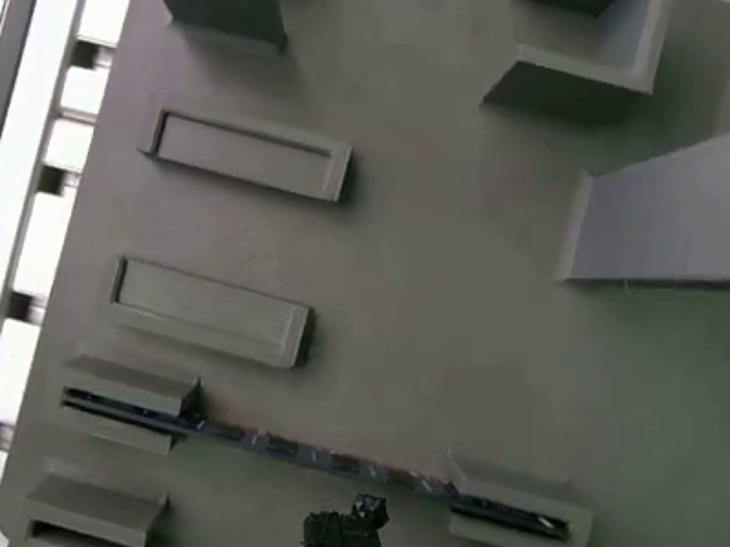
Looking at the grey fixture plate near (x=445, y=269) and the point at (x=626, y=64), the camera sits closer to the point at (x=626, y=64).
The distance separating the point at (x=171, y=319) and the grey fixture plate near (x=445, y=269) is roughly seventy-nine millimetres.
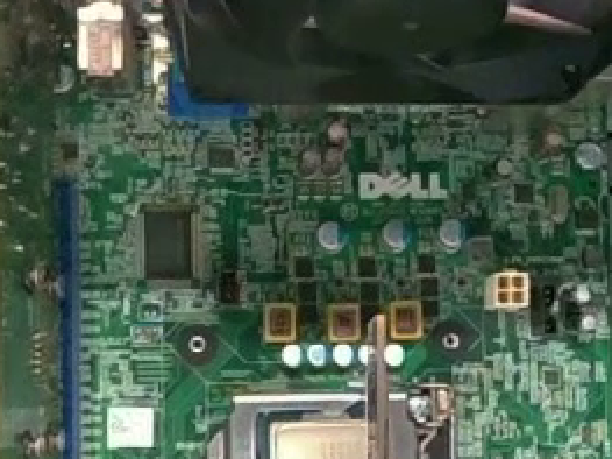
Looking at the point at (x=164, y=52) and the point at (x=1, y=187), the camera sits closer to the point at (x=1, y=187).
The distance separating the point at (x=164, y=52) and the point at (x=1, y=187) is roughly eighty-nine millimetres.
